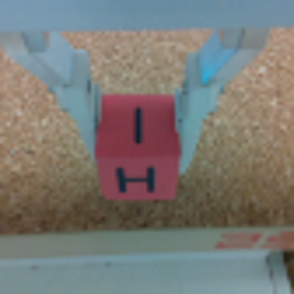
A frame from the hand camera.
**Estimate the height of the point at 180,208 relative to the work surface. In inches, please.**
0.0 in.

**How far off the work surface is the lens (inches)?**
7.6 in.

